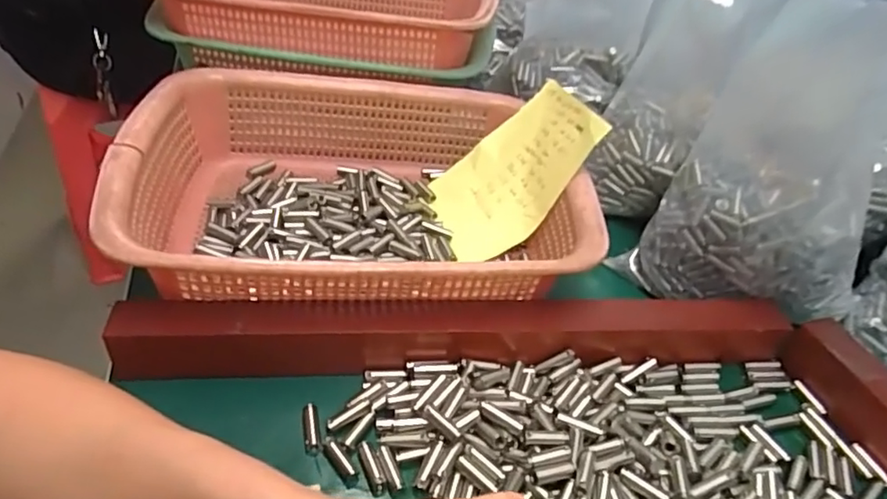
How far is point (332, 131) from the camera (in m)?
0.371
